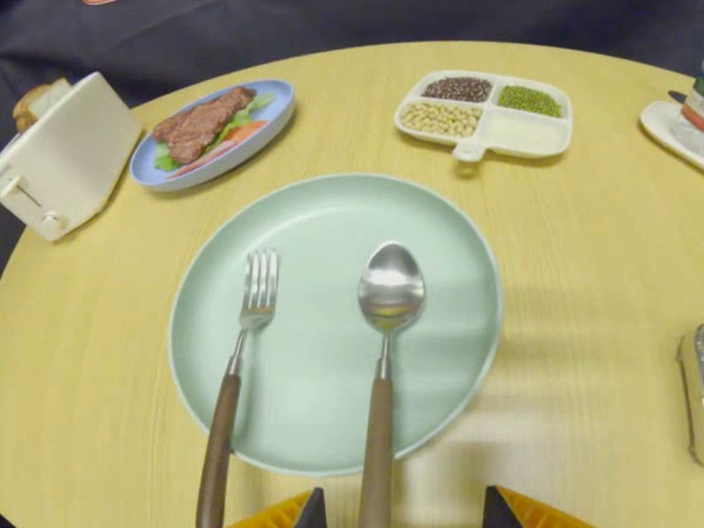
Estimate how far the fork at (234, 380) lies from the spot at pixel (196, 495) in the physical scene. Report lengths in centimetres. Leave out the unit.
10
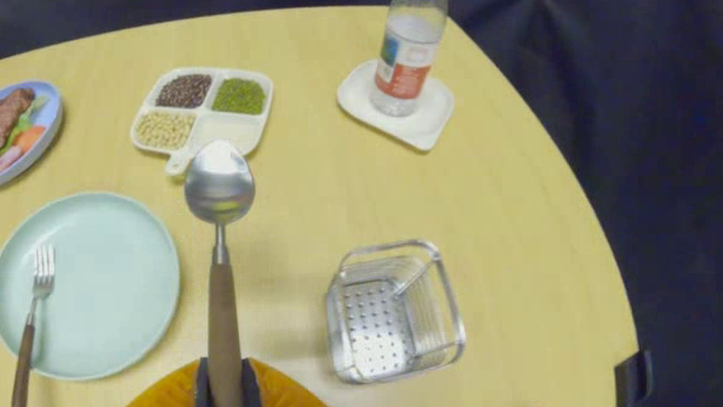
Estimate how far the spot at pixel (339, 275) lies from the pale green plate at (109, 283) in the physical scene. Report lengths in centimetres. Leave out the unit.
22
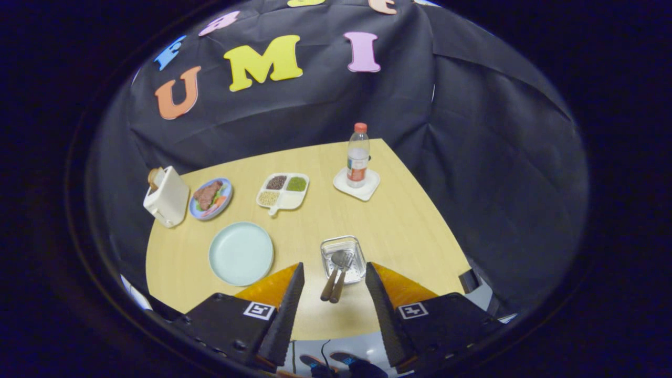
Estimate how far the spot at pixel (229, 149) lies from the pale blue plate at (240, 254) in the physical scene. Report lengths in centimetres. Leave out the unit.
69
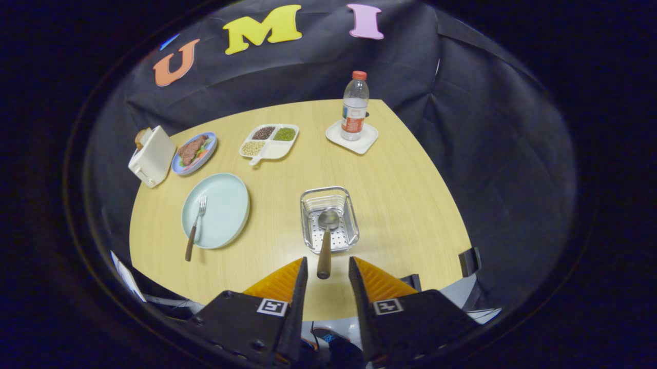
Estimate how far the spot at pixel (284, 96) lies from the pale plate at (226, 210) in the physical scene. Report lengths in centimetres. Leave out the unit.
69
